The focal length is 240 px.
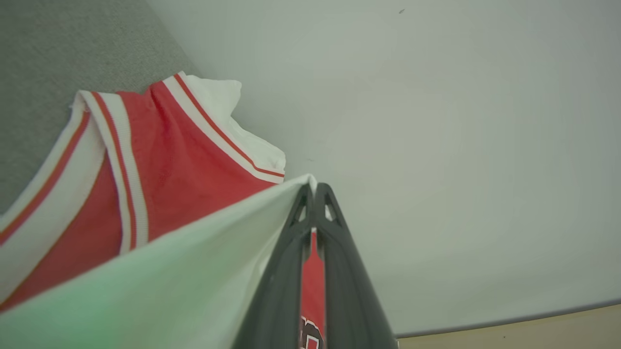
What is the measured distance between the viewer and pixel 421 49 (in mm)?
365

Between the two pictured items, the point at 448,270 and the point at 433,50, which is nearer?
the point at 433,50

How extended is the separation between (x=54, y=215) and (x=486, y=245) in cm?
87.1

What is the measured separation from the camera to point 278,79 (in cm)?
39.8

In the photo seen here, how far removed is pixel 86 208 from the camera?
0.377ft

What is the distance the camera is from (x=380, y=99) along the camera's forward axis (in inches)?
16.41

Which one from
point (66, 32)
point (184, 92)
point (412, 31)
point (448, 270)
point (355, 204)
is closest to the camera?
point (66, 32)

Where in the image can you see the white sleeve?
(160,286)

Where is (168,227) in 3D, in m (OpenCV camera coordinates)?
(-0.097, 0.029, 0.155)

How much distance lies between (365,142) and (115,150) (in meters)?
0.410

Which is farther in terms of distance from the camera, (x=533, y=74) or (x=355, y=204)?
(x=355, y=204)

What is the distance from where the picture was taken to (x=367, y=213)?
598 mm

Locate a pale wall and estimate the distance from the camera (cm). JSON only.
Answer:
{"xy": [436, 120], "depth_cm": 43.9}

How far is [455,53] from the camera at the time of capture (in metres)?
0.366

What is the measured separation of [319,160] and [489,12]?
359 millimetres

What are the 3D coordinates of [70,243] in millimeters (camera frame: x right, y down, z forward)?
(-115, 28, 105)

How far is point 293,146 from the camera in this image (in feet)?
1.568

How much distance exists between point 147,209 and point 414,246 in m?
0.693

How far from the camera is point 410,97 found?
413mm
